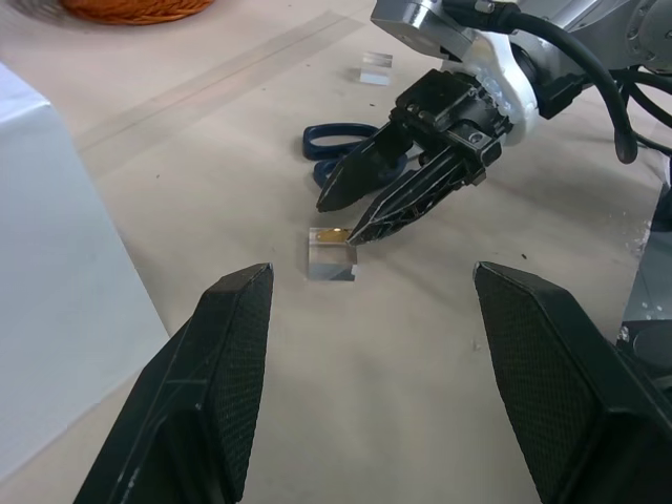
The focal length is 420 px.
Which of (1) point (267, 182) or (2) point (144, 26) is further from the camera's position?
(2) point (144, 26)

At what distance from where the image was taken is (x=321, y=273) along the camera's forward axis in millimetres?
251

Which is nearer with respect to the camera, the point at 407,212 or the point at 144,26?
the point at 407,212

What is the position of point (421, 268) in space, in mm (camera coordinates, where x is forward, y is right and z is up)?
(259, 53, -9)

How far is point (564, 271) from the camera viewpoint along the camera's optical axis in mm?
271

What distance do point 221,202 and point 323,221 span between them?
7.2cm

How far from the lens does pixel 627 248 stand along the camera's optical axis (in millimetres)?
292

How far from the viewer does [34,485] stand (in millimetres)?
174

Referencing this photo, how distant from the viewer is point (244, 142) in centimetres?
32.9

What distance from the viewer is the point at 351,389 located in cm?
20.7

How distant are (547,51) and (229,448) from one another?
0.249 metres

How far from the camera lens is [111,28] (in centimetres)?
43.3

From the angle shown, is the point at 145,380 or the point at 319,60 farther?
the point at 319,60

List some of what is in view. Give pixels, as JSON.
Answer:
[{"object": "small clear block", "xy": [333, 256]}]

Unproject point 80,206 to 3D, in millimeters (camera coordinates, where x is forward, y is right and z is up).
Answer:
(147, -92, 17)

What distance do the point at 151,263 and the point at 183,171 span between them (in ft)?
0.279

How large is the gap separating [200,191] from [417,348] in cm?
18.0

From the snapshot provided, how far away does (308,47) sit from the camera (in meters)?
0.441
